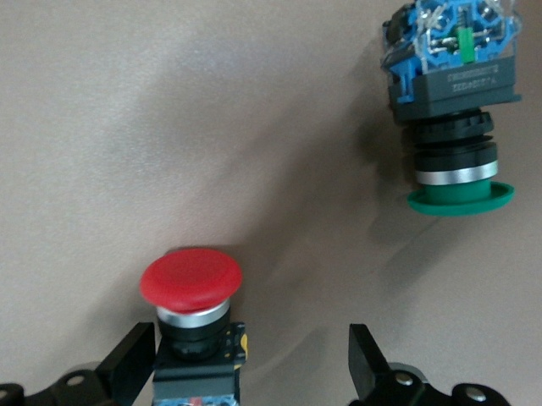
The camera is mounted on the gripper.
What's the depth of the green button near <453, 127> in this frame? Answer in a sentence.
In this image, the depth of the green button near <453, 127> is roughly 117 mm.
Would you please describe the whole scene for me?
Two electrical parts with mushroom-shaped caps lie on a plain, pale surface, one with a red cap at the lower left and one with a green cap at the upper right. Both have silver rings and dark bodies with blue sections, and two black mechanical fingers reach in from the bottom edge. Soft shadows fall across the surface.
How far apart are the green button near <453, 127> and the red button near <192, 292> in real space, point to point? Reply in plain English.
Straight-line distance, the green button near <453, 127> to the red button near <192, 292>: 114 mm.
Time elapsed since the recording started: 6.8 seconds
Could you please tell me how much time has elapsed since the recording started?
6.8 seconds.
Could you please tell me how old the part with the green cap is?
I'm sorry, but its age can't be told from this photo.
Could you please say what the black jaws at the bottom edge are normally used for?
Gripping and holding objects.
